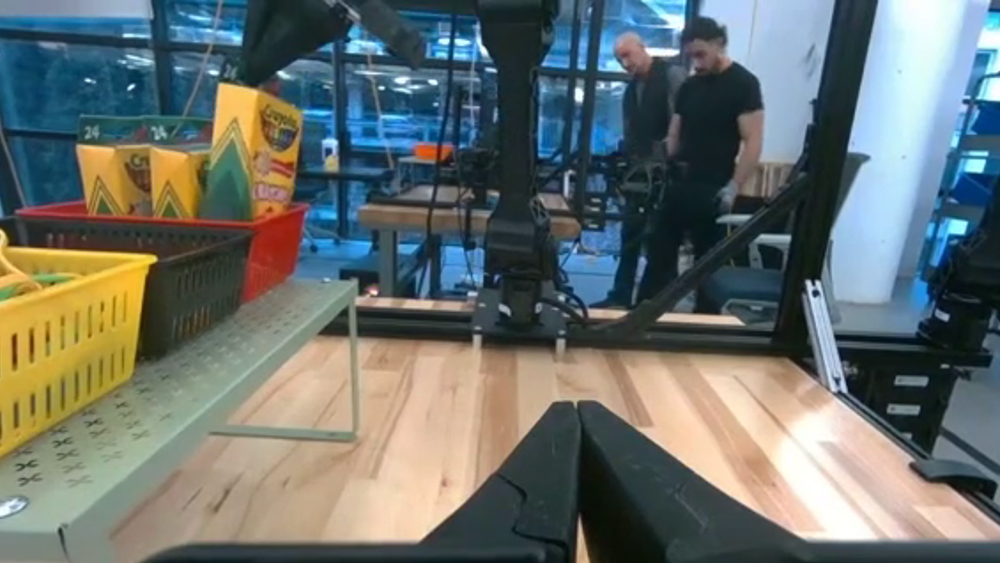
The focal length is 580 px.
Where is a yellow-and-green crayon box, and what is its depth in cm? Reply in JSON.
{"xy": [259, 123], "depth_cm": 39.3}
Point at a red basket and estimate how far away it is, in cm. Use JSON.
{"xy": [278, 231], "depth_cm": 41.3}
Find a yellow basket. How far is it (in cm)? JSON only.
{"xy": [46, 344], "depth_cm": 20.4}
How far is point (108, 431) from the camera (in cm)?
22.1
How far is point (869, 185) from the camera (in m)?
3.436
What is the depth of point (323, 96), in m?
3.497
